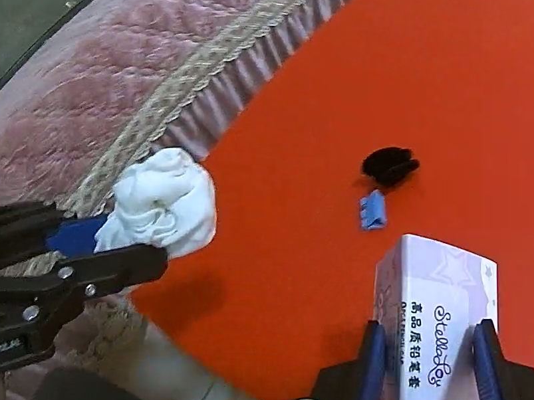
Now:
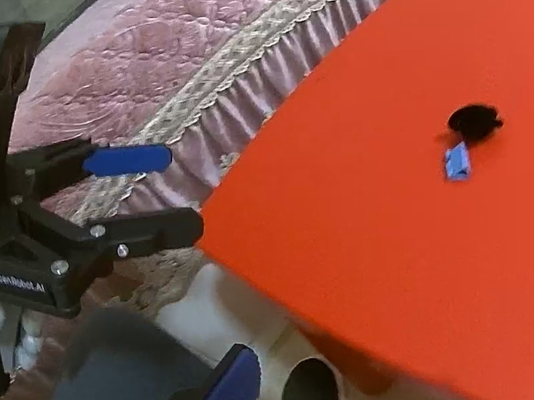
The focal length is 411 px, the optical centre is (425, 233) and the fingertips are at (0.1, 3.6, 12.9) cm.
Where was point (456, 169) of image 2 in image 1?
[370, 218]
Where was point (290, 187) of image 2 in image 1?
[216, 243]
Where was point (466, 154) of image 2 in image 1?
[382, 201]
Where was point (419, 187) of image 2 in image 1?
[334, 237]
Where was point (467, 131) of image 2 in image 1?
[381, 177]
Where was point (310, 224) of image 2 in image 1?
[234, 283]
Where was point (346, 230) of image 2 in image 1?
[267, 288]
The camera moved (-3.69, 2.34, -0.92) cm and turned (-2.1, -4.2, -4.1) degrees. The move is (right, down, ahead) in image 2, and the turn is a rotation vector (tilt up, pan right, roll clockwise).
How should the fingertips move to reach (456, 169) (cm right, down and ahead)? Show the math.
Match in image 1: (370, 218)
Lens distortion: small
Without the rotation = (370, 218) rotated by (2.1, 4.2, 4.1) degrees = (402, 200)
Shift in x = 402 − 456 = -54 px
Pixels from centre = 402 − 425 = -23 px
Depth = (focal length × move right − pixels from centre × move ahead) / shift = (411 × (-3.69) − (-23) × (-0.92)) / (-54) = (-1516.59 − 21.16) / (-54) = -1537.75 / (-54) = 28.5 cm
Right of the camera = (x − centre x) × depth / focal length = (456 − 425) × 28.5 / 411 = 2.1 cm
Down from the camera = (y − centre y) × depth / focal length = (169 − 233) × 28.5 / 411 = -4.4 cm
From the fingertips = (right, down, depth) − fingertips = (2.1, -4.4, 28.5) − (0.1, 3.6, 12.9) = (2.0, -8.0, 15.6) cm
Between the fingers? no
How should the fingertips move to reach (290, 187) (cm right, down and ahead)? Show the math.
Match in image 1: (216, 243)
Lens distortion: too large to triangulate
Estimated depth ≈ 32.0 cm
Right of the camera ≈ -11.0 cm
Down from the camera ≈ -3.8 cm
From the fingertips = (right, down, depth) − fingertips = (-11.0, -3.8, 32.0) − (0.1, 3.6, 12.9) = (-11.1, -7.4, 19.1) cm
Between the fingers? no
